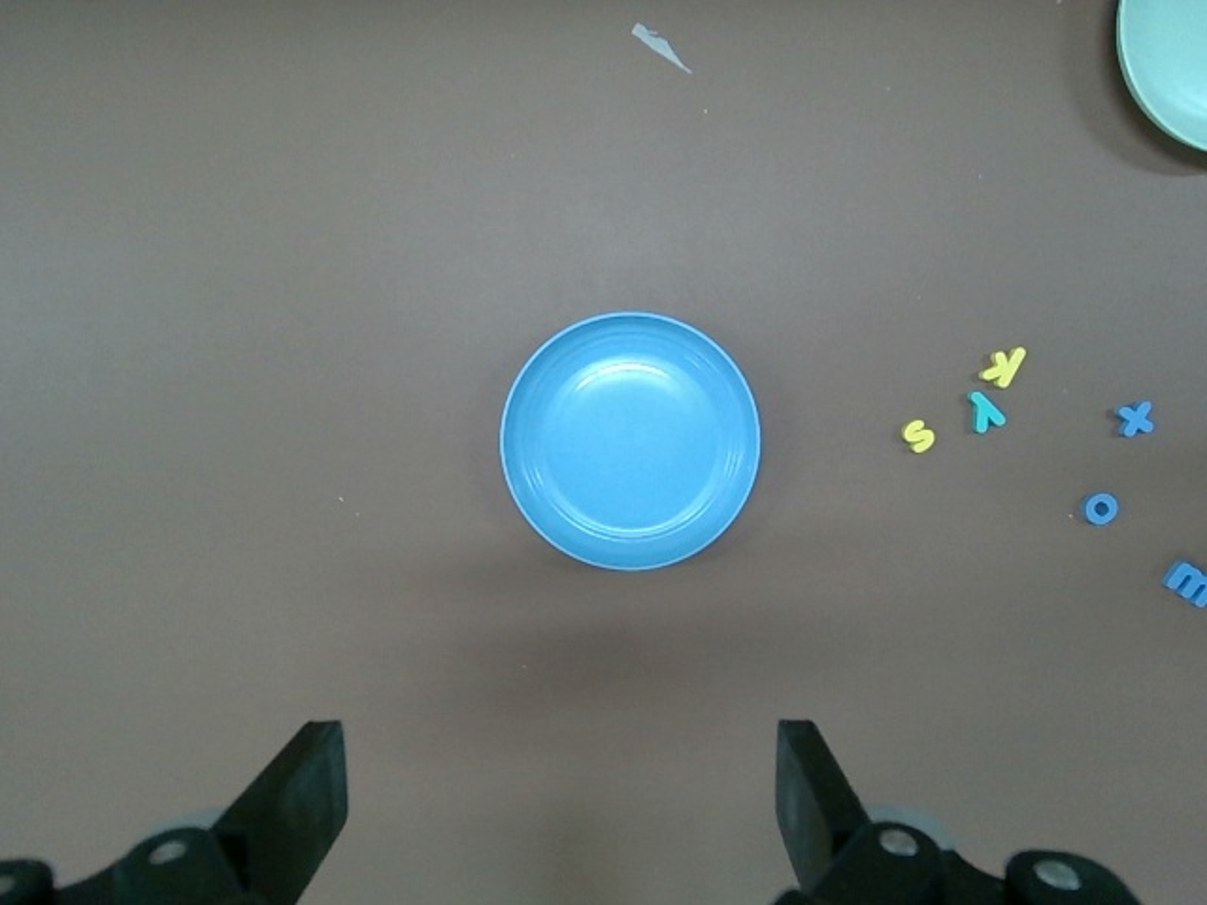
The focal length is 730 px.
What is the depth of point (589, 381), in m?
0.563
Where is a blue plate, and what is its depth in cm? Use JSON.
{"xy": [630, 415], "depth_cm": 56.6}
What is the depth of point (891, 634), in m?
0.589
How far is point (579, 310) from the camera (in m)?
0.566
